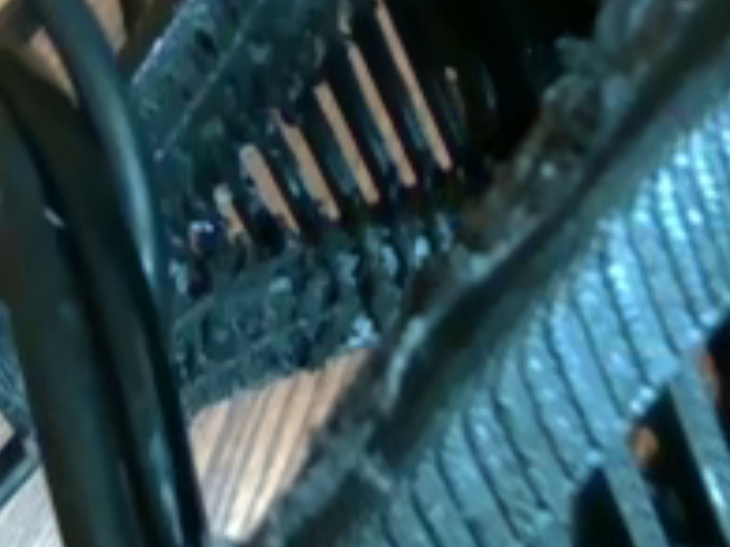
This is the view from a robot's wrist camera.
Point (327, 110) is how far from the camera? 113 mm.
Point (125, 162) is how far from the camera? 87 mm.
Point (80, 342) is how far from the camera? 78 mm.
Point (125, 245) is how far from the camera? 83 mm.
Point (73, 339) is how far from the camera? 78 mm.
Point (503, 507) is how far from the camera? 60 mm.
